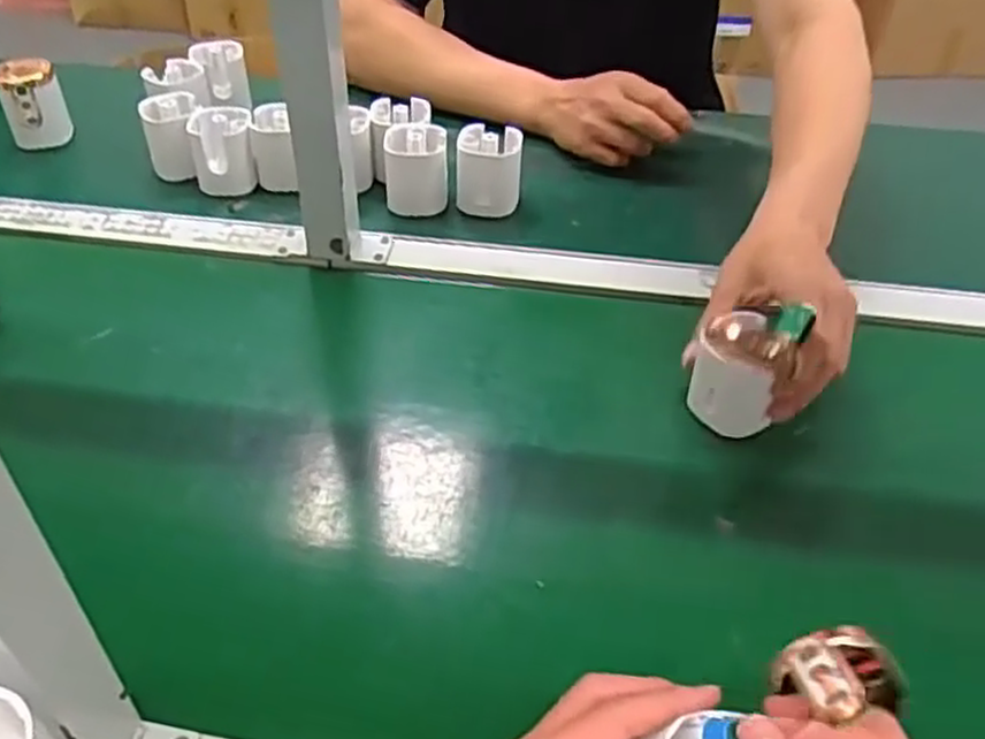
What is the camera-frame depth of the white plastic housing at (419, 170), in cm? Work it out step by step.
Edges: (414, 122), (414, 217)
Physical size across the view ~ 8.5 cm
Apparent size = 217 - 122 = 95 px
Focal length ~ 860 px
Distance from the camera = focal length * physical size / apparent size = 860 * 8.5 / 95 = 76.9 cm
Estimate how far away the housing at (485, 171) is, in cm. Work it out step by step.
Edges: (483, 123), (483, 218)
Physical size across the view ~ 8.5 cm
Apparent size = 218 - 123 = 95 px
Distance from the camera = focal length * physical size / apparent size = 860 * 8.5 / 95 = 76.9 cm
